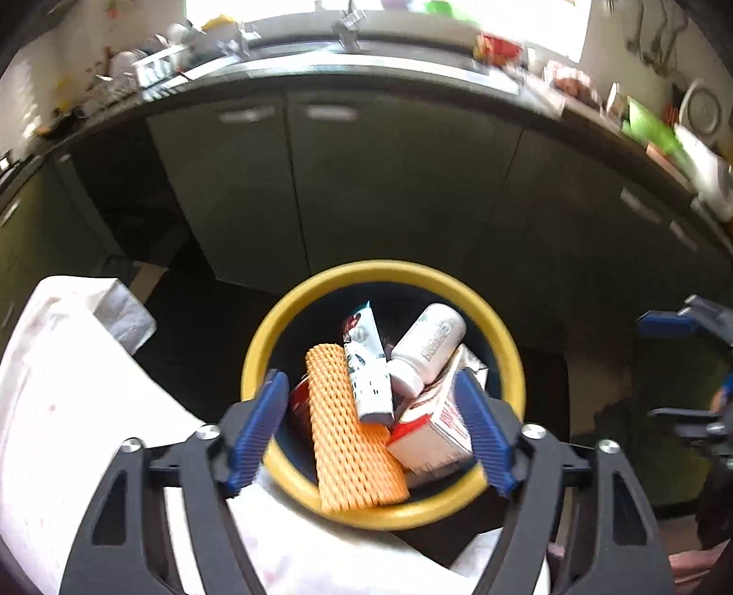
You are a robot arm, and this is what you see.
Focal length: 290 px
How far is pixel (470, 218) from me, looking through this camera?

53.0 centimeters

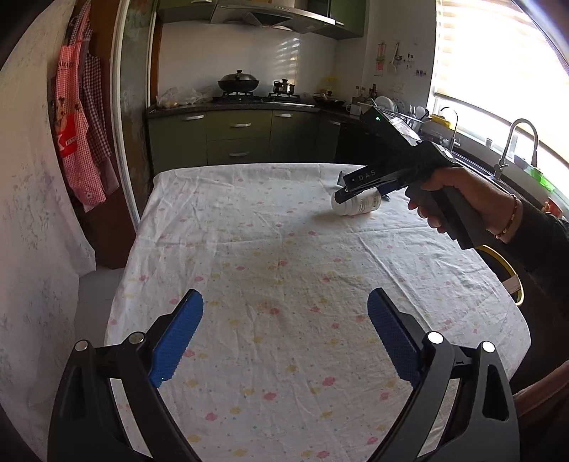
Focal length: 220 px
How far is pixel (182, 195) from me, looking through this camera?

35.7 centimeters

